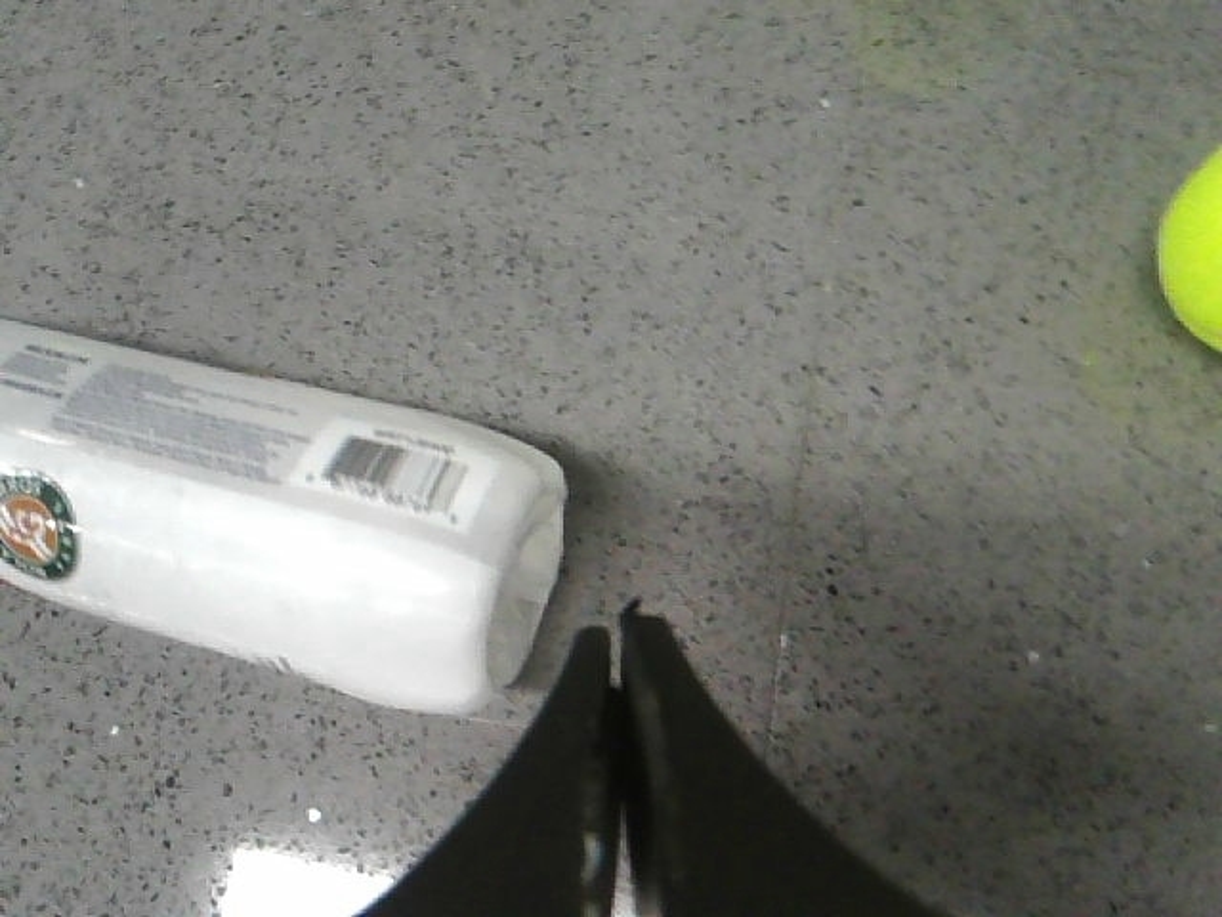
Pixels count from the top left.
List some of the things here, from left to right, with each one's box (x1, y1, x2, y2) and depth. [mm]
white plastic bottle: [0, 319, 565, 713], 214 mm
yellow-green ball: [1159, 149, 1222, 352], 247 mm

